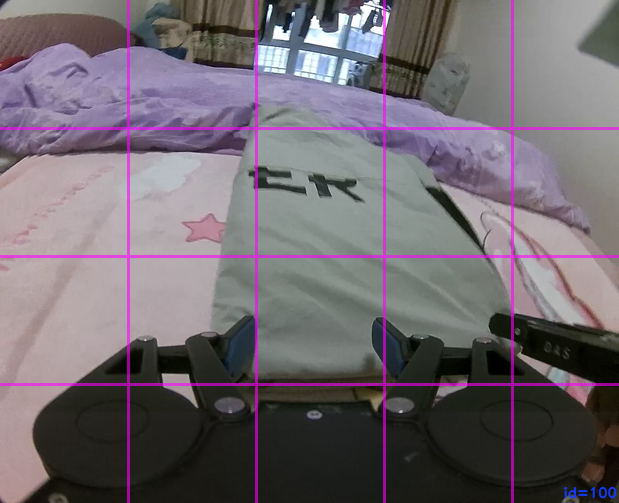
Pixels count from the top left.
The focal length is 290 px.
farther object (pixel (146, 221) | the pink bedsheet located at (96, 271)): pixel (146, 221)
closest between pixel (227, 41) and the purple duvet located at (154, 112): the purple duvet located at (154, 112)
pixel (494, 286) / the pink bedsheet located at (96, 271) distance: 15 inches
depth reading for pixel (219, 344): 4 inches
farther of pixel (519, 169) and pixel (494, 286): pixel (519, 169)
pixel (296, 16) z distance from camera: 101 inches
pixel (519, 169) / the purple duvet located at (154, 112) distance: 37 inches
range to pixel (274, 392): 6 inches
